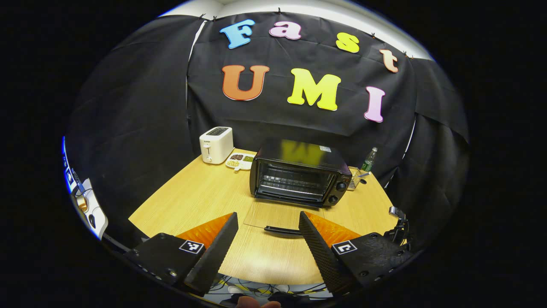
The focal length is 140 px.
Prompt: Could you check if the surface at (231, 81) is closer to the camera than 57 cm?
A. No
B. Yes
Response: A

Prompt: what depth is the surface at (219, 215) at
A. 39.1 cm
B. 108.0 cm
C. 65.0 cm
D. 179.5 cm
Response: A

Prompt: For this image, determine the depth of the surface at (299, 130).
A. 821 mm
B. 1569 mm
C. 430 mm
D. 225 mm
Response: A

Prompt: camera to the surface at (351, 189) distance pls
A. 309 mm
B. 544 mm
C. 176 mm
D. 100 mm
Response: B

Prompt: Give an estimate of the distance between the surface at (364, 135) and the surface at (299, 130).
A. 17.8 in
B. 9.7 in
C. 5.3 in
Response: A

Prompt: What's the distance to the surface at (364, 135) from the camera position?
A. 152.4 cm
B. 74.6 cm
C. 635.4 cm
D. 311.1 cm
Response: B

